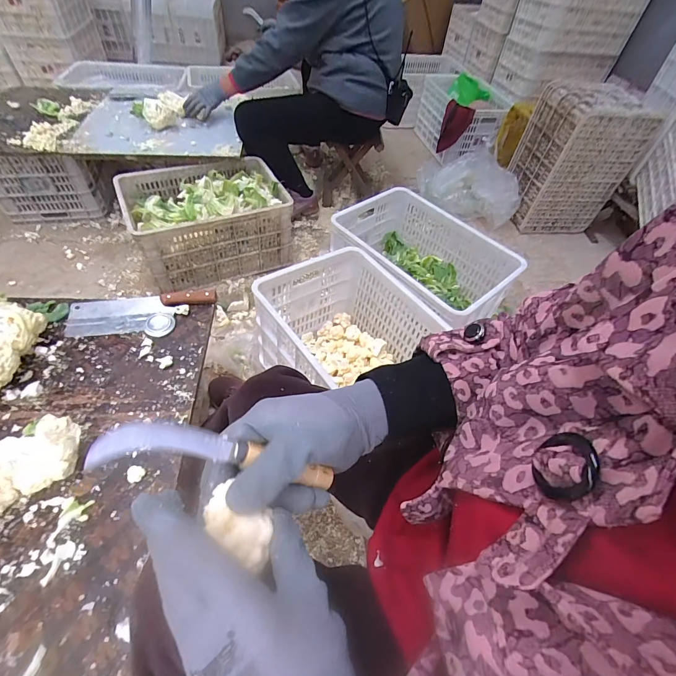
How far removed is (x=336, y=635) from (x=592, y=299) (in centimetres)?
27.0

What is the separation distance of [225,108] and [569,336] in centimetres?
177.8

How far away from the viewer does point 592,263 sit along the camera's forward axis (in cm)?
161.3

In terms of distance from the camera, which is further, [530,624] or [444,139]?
[444,139]

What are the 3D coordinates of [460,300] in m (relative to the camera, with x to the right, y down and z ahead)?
(0.443, -0.136, 1.297)

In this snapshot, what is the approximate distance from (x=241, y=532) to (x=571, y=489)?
20.6 centimetres

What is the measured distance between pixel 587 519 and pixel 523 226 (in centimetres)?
178.2

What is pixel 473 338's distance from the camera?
1.192ft

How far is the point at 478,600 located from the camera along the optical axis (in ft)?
0.74

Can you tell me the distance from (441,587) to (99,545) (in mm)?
517

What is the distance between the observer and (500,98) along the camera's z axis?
224.2 cm

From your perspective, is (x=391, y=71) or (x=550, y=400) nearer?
(x=550, y=400)

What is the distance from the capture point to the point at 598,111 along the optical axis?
130.3 centimetres

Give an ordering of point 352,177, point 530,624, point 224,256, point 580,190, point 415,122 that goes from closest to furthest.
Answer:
point 530,624, point 224,256, point 580,190, point 352,177, point 415,122

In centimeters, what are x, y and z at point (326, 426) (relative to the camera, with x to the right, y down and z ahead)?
(-0.9, 6.8, 27.6)

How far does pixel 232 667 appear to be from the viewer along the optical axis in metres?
0.18

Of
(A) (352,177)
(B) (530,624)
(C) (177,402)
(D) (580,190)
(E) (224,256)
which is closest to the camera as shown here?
(B) (530,624)

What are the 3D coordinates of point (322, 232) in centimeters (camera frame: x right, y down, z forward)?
(-7.3, -48.7, 164.9)

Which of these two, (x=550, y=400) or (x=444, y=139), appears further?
(x=444, y=139)

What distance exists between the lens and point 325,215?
1735 mm

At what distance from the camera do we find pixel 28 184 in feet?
4.68

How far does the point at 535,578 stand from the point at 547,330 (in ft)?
0.61

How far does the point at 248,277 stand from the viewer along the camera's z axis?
1375 millimetres
